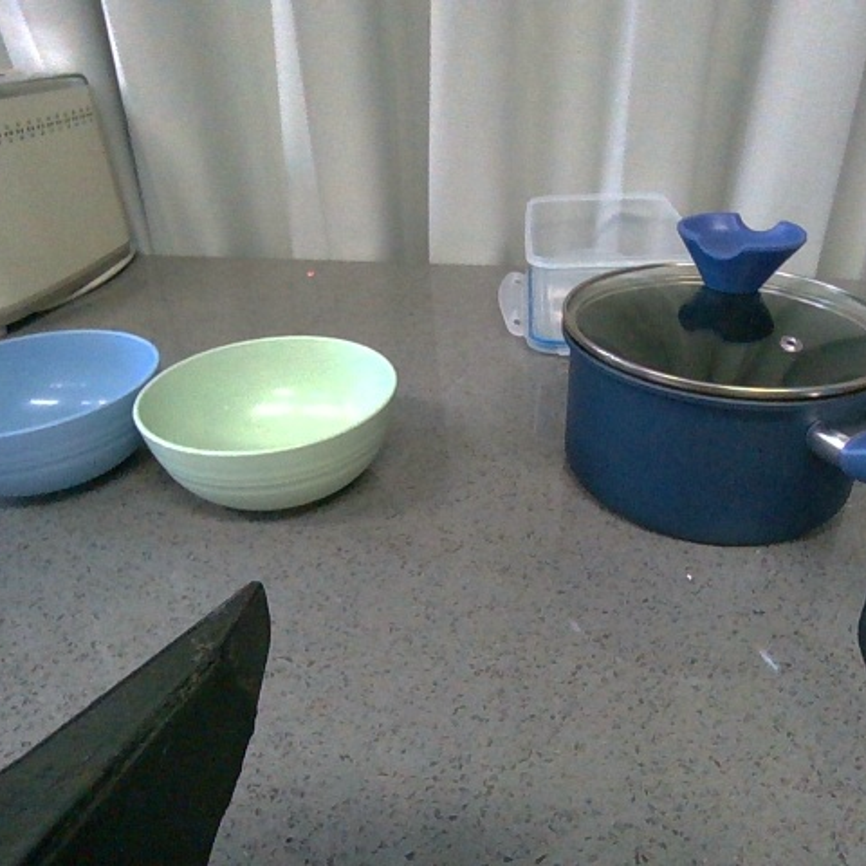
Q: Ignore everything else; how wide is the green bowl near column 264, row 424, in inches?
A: 4.9 inches.
